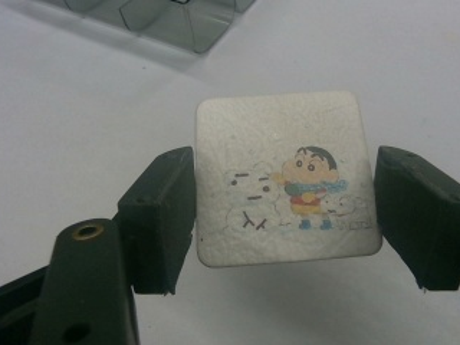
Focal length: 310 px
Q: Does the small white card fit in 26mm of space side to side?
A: no
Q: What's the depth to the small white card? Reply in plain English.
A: The small white card sits about 89mm away.
